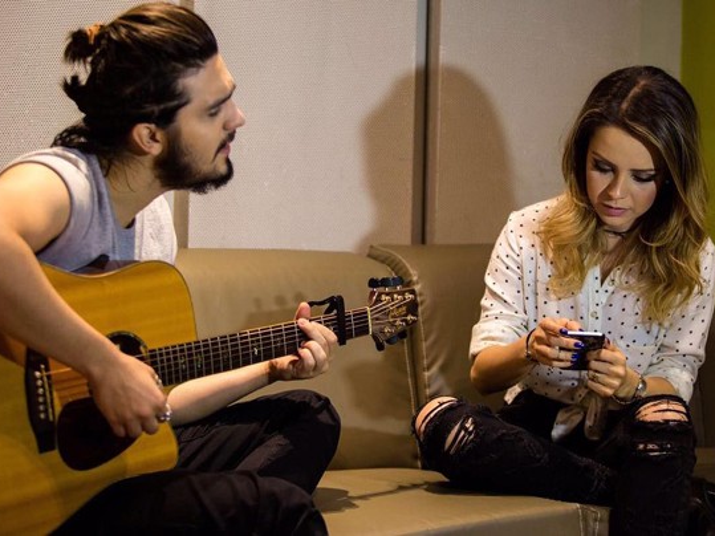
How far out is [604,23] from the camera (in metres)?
3.35

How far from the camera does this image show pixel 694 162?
7.74ft

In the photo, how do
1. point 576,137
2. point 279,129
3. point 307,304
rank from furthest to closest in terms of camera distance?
1. point 279,129
2. point 576,137
3. point 307,304

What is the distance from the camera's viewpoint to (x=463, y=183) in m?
3.14

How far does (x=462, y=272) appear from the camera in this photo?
9.32 ft

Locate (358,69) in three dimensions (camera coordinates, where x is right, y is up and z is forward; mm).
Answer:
(4, 524, 2989)

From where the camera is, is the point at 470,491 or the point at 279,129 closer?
the point at 470,491

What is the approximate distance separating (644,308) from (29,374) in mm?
1340

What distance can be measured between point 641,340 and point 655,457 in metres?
0.40

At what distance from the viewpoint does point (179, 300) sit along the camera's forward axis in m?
1.88

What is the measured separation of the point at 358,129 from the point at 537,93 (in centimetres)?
59

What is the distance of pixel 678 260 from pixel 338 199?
954mm

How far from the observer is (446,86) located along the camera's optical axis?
309cm

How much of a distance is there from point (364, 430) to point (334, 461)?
0.37 feet

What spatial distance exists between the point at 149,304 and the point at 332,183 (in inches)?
47.4

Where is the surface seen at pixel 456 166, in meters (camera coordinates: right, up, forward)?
(0.28, 0.28, 3.13)

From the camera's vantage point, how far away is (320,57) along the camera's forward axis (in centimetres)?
292

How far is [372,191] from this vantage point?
3058 mm

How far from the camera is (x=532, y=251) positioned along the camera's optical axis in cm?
249

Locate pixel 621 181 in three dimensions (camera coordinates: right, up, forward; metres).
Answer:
(0.54, 0.18, 2.32)

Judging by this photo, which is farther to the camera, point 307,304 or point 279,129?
point 279,129

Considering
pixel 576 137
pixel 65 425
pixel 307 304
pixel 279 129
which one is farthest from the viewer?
pixel 279 129
